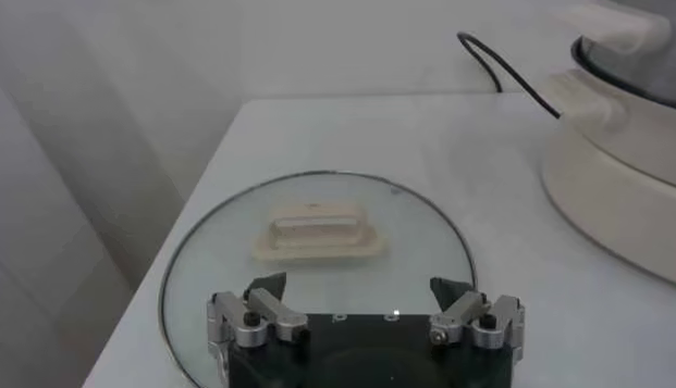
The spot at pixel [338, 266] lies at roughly 0.328 m from the camera.
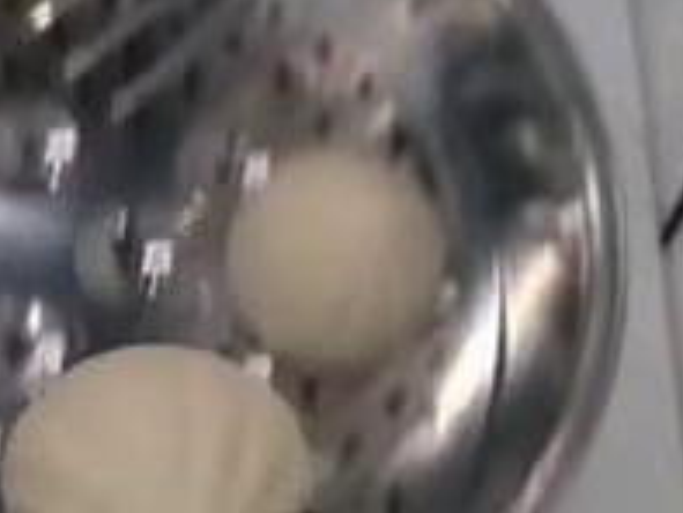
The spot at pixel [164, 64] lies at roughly 0.432 m from the camera.
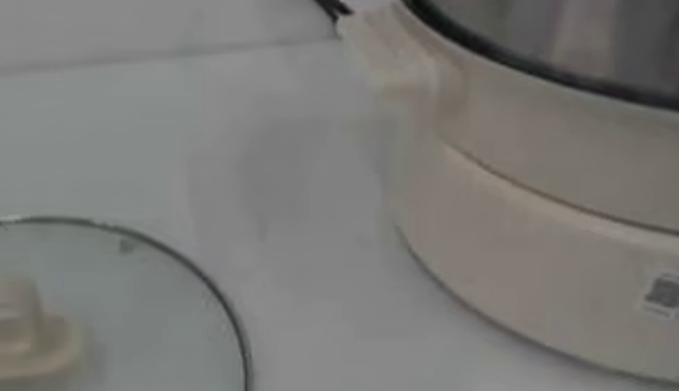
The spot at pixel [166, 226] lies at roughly 0.454 m from the camera.
